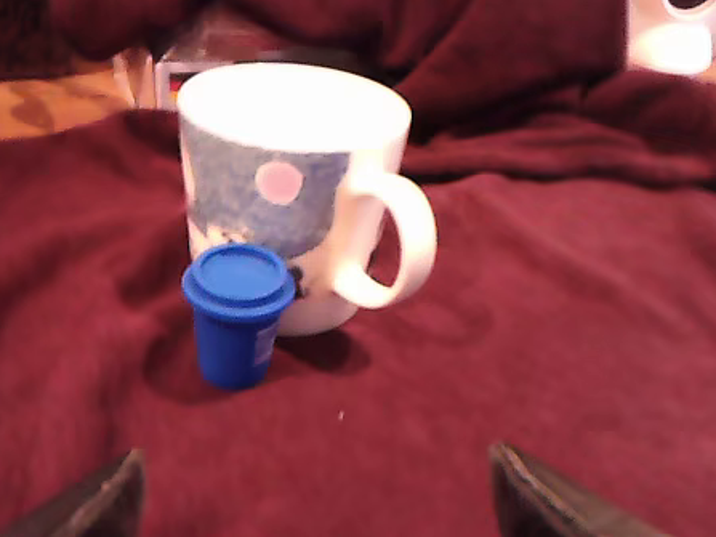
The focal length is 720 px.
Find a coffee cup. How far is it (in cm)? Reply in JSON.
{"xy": [282, 177], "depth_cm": 23.1}
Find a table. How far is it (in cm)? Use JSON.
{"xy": [569, 399], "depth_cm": 25.6}
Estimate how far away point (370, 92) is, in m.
0.277
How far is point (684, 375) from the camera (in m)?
0.273
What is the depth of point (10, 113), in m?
0.437
